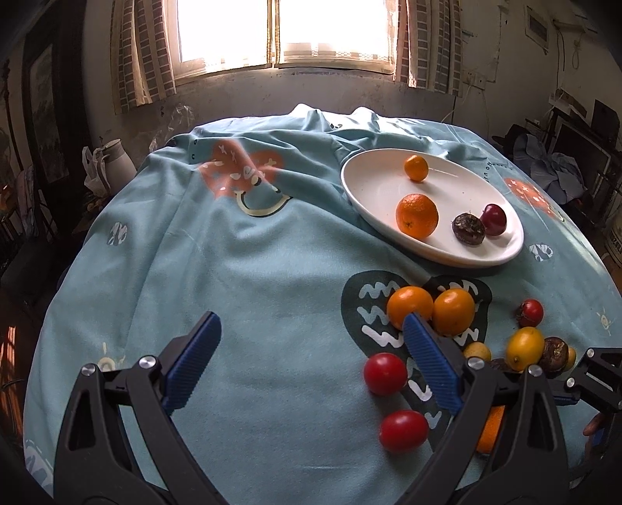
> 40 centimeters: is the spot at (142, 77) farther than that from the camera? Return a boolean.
true
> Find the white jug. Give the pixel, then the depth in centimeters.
(115, 161), 60.7 centimeters
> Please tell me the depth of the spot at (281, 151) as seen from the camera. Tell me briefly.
33.3 centimeters, roughly.
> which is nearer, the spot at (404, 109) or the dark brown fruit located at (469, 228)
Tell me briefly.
The dark brown fruit located at (469, 228) is the nearer one.
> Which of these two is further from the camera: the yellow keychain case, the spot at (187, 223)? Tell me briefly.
This image doesn't seem to have a yellow keychain case in it.
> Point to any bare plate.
This photo doesn't show any bare plate.
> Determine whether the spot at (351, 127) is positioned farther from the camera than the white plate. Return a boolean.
true
